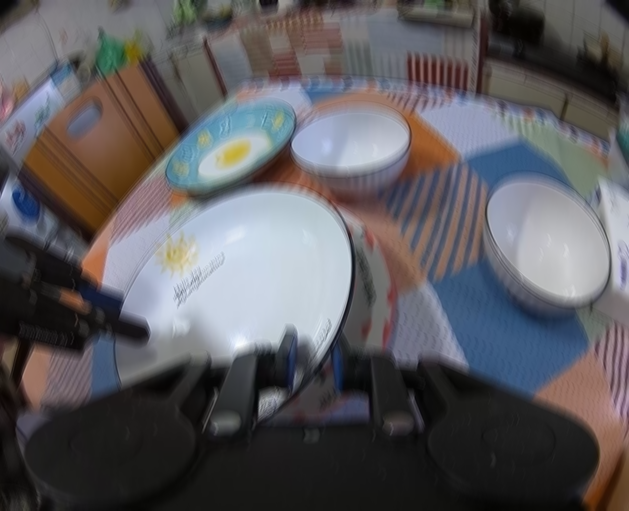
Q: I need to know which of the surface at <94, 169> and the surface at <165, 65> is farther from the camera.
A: the surface at <165, 65>
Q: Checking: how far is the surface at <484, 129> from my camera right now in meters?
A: 0.313 m
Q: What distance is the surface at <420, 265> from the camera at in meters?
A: 0.240 m
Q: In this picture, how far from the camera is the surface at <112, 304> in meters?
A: 0.210 m
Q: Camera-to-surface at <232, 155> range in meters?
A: 0.382 m
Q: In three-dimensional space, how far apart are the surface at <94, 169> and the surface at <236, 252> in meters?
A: 0.543 m
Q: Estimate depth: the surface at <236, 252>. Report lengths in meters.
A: 0.227 m
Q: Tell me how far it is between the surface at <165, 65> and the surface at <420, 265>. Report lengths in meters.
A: 2.071 m
